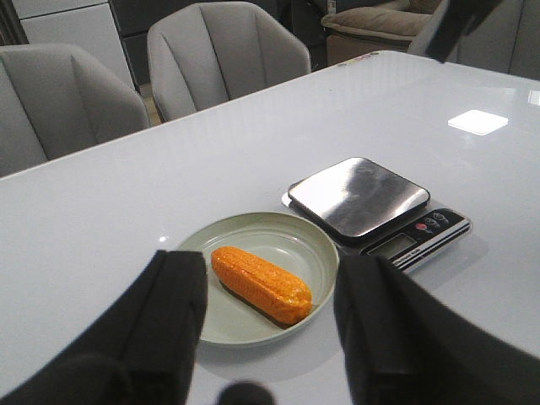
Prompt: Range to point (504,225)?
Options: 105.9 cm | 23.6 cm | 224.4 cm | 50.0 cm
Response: 50.0 cm

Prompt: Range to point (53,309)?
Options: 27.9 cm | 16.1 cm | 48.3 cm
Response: 48.3 cm

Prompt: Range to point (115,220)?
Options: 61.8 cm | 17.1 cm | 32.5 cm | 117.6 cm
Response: 61.8 cm

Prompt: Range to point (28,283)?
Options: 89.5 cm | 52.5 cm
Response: 52.5 cm

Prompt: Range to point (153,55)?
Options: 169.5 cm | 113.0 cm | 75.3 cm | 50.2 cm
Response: 113.0 cm

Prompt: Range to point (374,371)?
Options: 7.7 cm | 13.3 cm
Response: 7.7 cm

